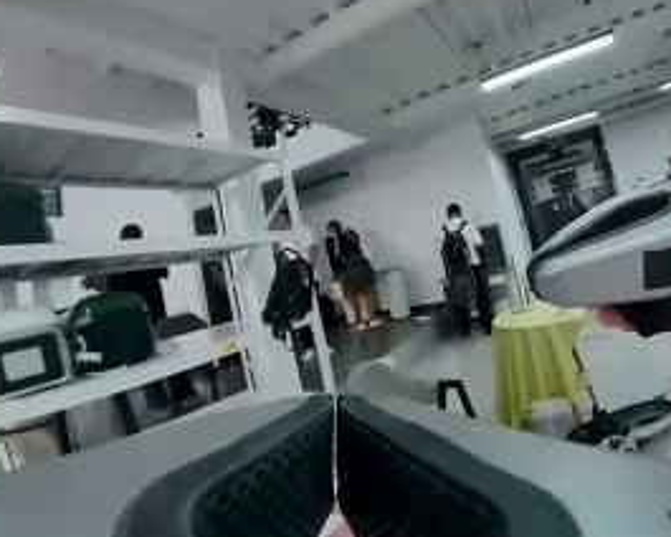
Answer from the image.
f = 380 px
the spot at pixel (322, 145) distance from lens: 4.81 metres
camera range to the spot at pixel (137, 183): 1.83 metres
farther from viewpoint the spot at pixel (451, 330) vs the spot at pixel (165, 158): The spot at pixel (451, 330)
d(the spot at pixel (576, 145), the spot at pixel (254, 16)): 5.00 metres
